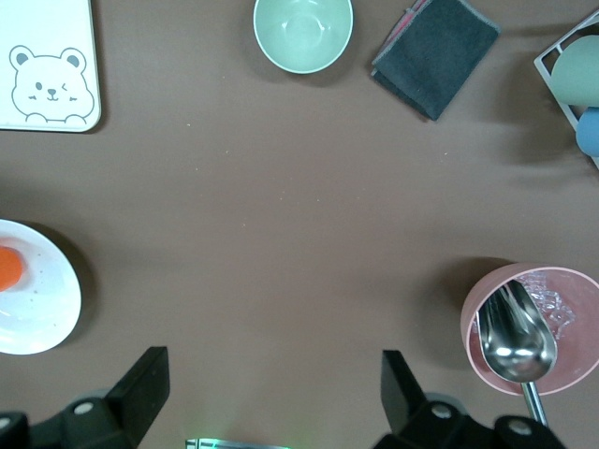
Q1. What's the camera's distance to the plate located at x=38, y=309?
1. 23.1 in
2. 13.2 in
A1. 1

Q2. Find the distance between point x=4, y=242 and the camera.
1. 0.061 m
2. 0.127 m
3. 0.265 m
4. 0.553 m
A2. 4

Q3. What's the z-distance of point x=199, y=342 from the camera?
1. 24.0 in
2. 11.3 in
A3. 1

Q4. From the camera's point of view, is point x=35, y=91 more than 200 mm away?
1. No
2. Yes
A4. 2

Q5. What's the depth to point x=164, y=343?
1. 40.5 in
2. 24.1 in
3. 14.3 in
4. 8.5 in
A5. 2

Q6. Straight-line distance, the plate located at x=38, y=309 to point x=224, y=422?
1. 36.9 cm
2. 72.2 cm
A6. 1

